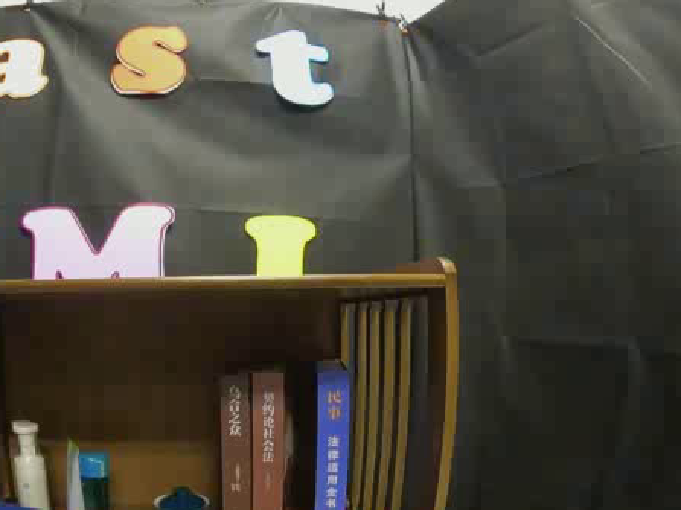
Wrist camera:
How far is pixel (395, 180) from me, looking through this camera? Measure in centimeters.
133.3 cm

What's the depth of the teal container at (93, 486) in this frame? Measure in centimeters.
51.4 cm

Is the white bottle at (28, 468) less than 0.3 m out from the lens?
no

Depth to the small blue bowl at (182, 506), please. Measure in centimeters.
55.6 cm

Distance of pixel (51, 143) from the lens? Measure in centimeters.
103.4 cm

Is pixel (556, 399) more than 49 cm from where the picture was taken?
yes

